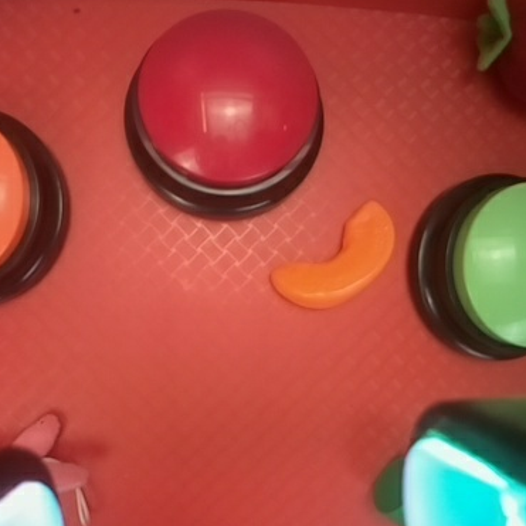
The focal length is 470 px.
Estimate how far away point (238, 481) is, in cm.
22.0
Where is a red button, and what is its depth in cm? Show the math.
Pixel: (226, 85)
Opposite edges: (188, 19), (267, 178)
Span in the image = sqrt((267 - 188)^2 + (178 - 19)^2) = 178 px
Real span: about 6.9 cm
Distance = focal length * real span / span in the image = 470 * 6.9 / 178 = 18.2 cm
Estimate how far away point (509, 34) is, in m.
0.19
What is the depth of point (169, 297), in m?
0.21
